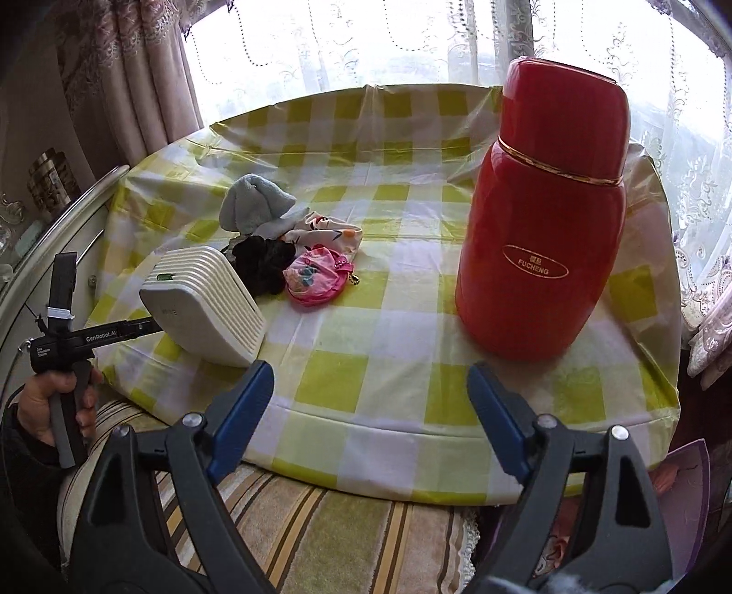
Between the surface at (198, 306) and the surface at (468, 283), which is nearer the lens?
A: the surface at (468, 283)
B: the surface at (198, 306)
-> B
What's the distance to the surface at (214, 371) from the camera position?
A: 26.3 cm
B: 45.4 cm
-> A
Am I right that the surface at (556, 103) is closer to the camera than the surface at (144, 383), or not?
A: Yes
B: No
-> A
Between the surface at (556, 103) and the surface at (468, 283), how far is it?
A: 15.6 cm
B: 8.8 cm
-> A
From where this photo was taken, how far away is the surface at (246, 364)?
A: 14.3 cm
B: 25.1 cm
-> B
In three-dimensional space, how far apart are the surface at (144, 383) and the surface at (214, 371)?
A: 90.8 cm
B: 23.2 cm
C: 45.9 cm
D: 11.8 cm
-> D
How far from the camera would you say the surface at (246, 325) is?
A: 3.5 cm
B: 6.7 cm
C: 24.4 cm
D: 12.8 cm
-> C
